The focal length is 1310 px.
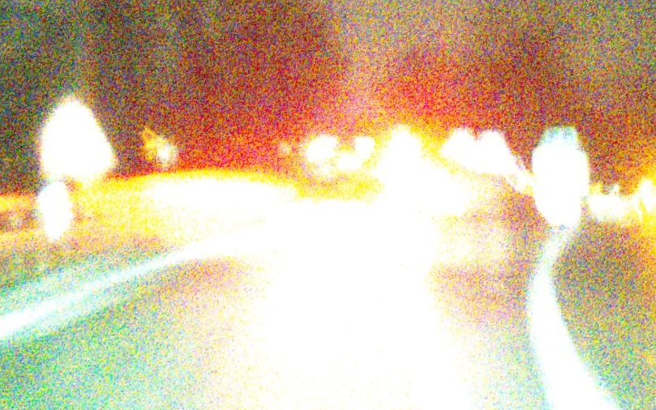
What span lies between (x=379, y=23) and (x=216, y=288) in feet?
31.1

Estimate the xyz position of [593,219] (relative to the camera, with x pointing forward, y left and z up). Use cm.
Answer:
(5228, -1054, -53)

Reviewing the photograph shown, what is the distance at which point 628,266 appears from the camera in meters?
25.3

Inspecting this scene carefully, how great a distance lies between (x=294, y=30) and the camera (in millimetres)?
24742

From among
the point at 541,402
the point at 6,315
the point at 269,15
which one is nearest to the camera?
the point at 541,402

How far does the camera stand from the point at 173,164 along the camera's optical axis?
25.0 m

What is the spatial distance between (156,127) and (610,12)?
8.90 metres

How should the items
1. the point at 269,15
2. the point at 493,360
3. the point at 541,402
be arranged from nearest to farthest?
1. the point at 541,402
2. the point at 493,360
3. the point at 269,15

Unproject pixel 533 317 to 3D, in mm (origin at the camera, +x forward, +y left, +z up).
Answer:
(14457, -2267, -1175)

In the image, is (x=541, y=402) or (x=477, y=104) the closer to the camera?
(x=541, y=402)

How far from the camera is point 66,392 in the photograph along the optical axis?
9.11 metres

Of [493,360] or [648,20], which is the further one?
[648,20]

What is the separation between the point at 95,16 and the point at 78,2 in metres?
0.42

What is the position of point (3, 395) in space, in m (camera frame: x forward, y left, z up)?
(8.92, 2.21, -1.23)

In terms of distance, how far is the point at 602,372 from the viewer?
34.3 feet

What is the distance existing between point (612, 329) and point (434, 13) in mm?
12260

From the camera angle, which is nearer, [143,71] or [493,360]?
[493,360]

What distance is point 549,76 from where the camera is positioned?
25.0 meters

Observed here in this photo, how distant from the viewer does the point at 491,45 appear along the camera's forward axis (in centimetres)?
2495

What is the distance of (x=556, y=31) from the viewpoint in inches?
977

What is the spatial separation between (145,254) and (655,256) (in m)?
9.72

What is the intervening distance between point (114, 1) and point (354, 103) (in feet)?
23.7

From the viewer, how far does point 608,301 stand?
55.1 feet
